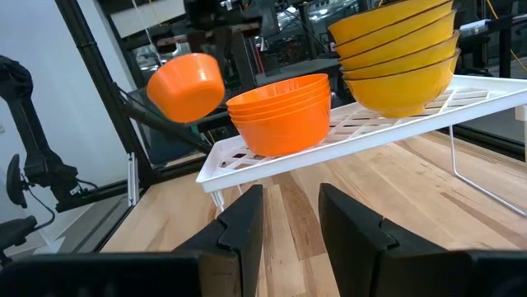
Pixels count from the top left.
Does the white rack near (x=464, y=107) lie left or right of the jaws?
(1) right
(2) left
1
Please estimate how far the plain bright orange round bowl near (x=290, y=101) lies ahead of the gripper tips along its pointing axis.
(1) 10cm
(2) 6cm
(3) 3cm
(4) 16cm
4
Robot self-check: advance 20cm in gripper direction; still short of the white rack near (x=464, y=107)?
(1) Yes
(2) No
2
